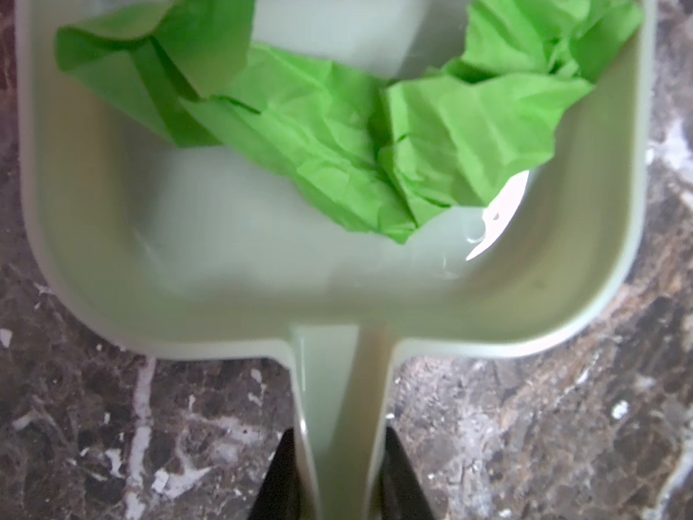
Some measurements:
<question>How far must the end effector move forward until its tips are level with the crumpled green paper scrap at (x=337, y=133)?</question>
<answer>2.3 centimeters from the fingertips.</answer>
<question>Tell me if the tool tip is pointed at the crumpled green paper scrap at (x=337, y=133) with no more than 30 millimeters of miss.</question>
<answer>No.</answer>
